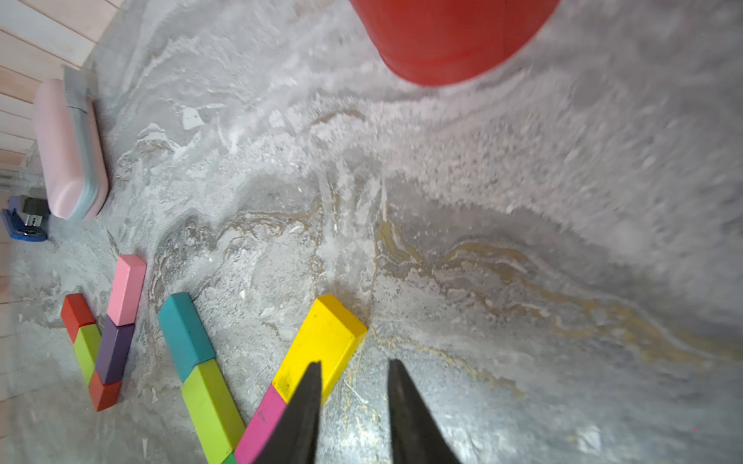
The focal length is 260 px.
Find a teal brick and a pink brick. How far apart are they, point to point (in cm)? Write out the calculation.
Teal brick: pixel (187, 339), depth ≈ 20.0 cm
Pink brick: pixel (130, 266), depth ≈ 25.4 cm
Offset in the image plane ≈ 10.1 cm
Depth offset = 25.4 - 20.0 = 5.4 cm
Straight-line distance = √(offset in the image plane² + depth offset²) = √(10.1² + 5.4²) = 11.5 cm
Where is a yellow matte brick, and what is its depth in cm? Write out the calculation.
Location: (331, 332)
Edge pixels: (294, 340), (343, 369)
Size in the image = √((343 - 294)² + (369 - 340)²) = 57 px
Actual size ≈ 3.2 cm
Distance = focal length × actual size / size in the image = 260 × 3.2 / 57 = 14.6 cm
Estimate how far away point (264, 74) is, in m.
0.196
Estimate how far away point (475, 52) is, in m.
0.110
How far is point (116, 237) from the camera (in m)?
0.302
